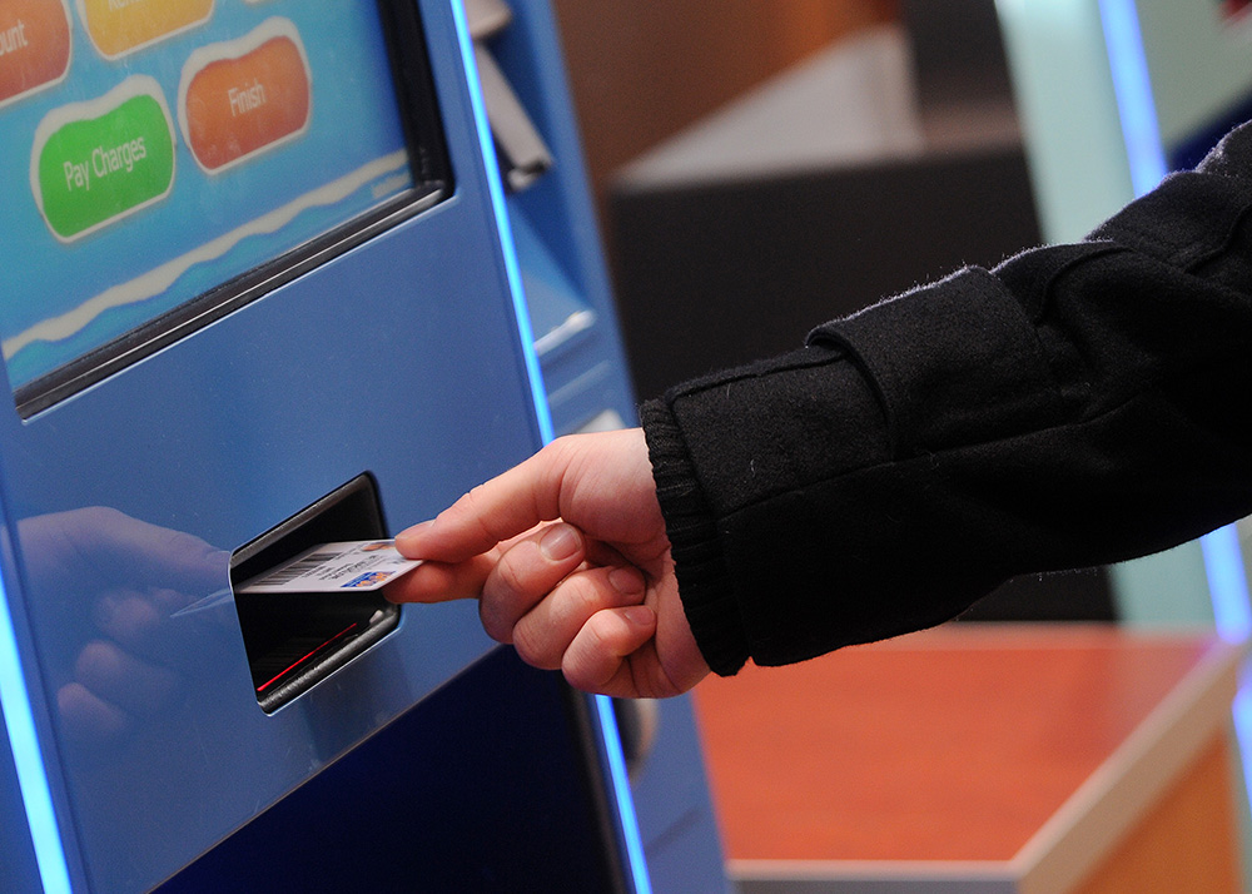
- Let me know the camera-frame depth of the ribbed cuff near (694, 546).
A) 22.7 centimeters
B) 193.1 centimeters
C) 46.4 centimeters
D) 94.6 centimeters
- D
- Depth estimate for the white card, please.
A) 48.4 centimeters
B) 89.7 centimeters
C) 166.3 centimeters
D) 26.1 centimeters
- B
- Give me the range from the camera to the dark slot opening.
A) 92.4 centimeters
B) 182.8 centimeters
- A
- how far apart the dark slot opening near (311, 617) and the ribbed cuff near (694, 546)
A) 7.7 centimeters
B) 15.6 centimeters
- B
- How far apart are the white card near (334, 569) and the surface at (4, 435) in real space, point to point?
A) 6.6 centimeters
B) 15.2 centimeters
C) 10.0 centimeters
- B
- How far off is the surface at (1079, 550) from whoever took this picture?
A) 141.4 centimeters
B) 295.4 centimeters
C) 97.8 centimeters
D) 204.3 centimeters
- C
